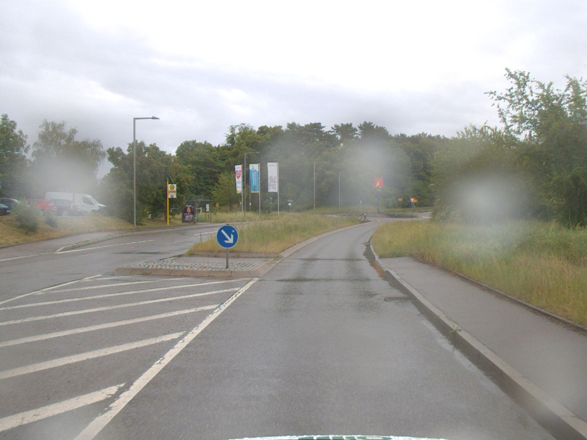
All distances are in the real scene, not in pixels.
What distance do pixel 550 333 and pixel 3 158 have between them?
44486 mm

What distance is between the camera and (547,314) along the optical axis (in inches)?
326

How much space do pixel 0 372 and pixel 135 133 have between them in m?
42.2

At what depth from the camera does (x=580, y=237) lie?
16.1 metres

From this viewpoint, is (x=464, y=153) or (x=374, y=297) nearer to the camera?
(x=374, y=297)

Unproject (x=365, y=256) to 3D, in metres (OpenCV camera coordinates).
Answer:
(2.93, 1.39, 23.93)

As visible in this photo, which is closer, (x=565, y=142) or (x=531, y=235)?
(x=531, y=235)

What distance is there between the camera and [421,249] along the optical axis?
21.0 meters

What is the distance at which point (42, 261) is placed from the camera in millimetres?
18535

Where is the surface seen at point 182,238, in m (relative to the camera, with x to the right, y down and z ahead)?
(-2.91, 0.46, 15.68)

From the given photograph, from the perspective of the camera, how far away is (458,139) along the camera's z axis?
42587 mm

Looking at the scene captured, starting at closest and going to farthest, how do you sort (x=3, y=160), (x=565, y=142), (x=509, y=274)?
(x=509, y=274), (x=565, y=142), (x=3, y=160)

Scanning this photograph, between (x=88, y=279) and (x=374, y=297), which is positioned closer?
(x=374, y=297)

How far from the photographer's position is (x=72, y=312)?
899 centimetres

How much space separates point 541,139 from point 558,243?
11.9 m

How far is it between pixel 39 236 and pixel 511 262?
75.1 ft

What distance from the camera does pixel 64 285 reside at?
1252 cm

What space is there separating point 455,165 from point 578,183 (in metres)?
14.5

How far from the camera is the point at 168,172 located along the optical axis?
180ft

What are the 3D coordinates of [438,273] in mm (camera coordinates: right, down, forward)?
(3623, 1268, 14643)

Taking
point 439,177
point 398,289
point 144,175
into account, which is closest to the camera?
point 398,289

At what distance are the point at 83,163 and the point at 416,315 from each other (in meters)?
58.9

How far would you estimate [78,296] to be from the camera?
1101cm
